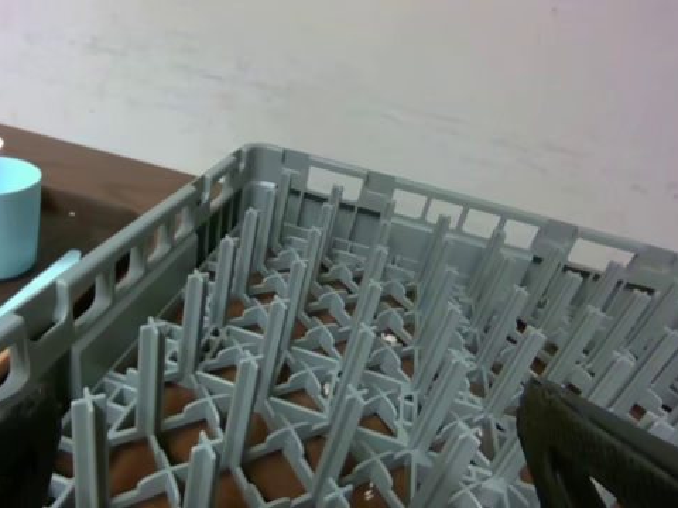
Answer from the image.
The grey rack located at (x=404, y=352): nearer than 12 cm to the end effector's fingertips? (yes/no)
Answer: no
